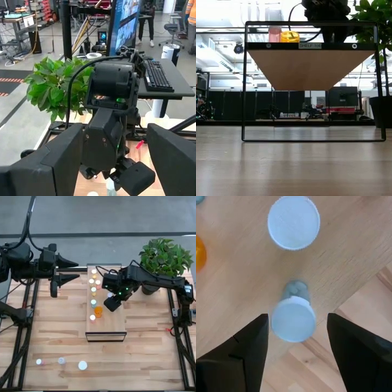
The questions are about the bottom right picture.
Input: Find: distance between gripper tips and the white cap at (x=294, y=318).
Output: 0.7 centimeters
